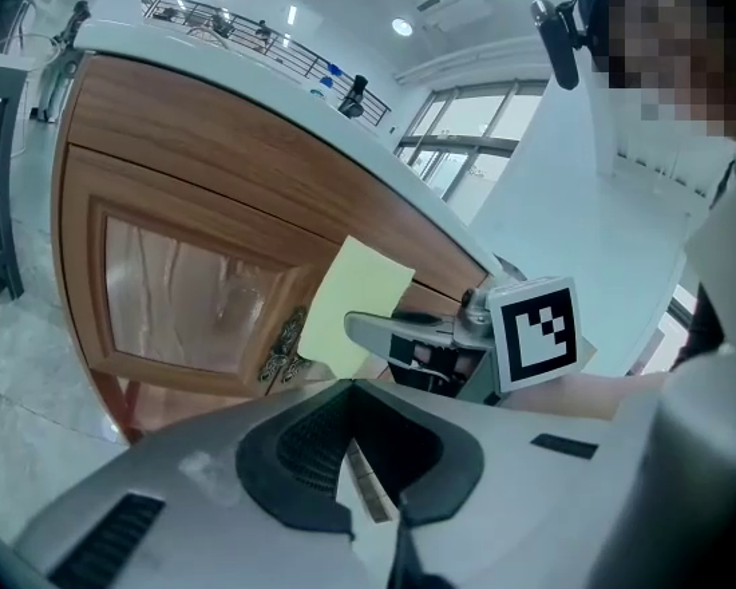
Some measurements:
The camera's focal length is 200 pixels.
How far from the point at (388, 122) is the cloth at (353, 304) (centimetres)?
639 centimeters
Looking at this photo, what's the depth of the point at (390, 142) (centimetres)?
468 centimeters
Give me the depth of the cloth at (353, 304). (Unit: centimetres)
20 centimeters
Compute the depth of the point at (481, 273) in camera coordinates. (Unit: centimetres)
33 centimeters
Could you figure out which of the point at (395, 172) and the point at (427, 150) is farther away?
the point at (427, 150)
The point at (390, 142) is how far from the point at (395, 172) (centimetres)?
606 centimeters
From where the camera sits, does the point at (388, 122) lie nearer than the point at (497, 201)? Return a boolean.
false
From the camera, how far is the point at (280, 317) (centimetres)?
21 centimeters
